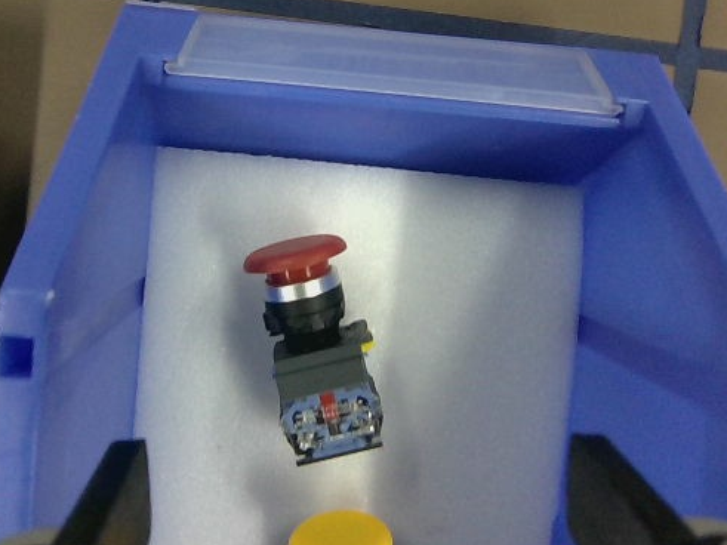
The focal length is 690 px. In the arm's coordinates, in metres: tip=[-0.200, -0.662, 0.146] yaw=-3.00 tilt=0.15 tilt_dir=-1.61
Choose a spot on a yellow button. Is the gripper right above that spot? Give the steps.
Yellow button: at (345, 535)
Going straight down, the gripper lands at: (331, 376)
Offset right in the image ≈ 0.004 m
Offset up in the image ≈ -0.062 m
Image right, in the arm's axes = (cos(yaw), sin(yaw)) = (cos(-3.00), sin(-3.00)) = (-0.990, -0.141)
Image up, in the arm's axes = (-sin(yaw), cos(yaw)) = (0.141, -0.990)
Move = offset right * image right + offset up * image up = 0.004 * (-0.990, -0.141) + (-0.062) * (0.141, -0.990) = (-0.013, 0.061) m
Goal = tip + move = (-0.200, -0.662) + (-0.013, 0.061) = (-0.213, -0.601) m
Length of the move = sqrt((-0.013)^2 + 0.061^2) = 0.062 m
Lined up (within 0.02 m)? 0.062 >= 0.02, so no
